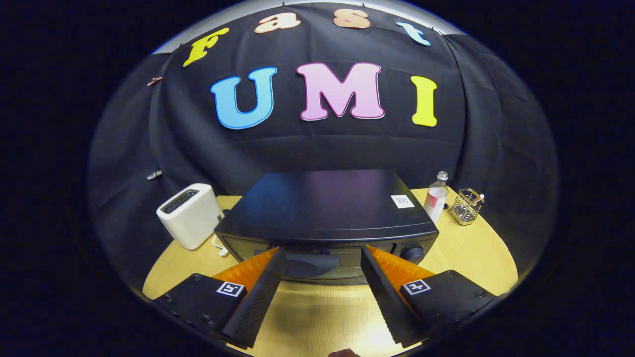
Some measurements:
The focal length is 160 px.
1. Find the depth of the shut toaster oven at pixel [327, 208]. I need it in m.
0.242
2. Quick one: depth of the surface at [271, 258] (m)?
0.119
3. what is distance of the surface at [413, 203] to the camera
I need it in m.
0.234
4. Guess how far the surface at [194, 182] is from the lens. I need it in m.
0.727
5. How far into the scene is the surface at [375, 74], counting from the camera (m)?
0.547
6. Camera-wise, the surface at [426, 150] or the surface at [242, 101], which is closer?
surface at [242, 101]
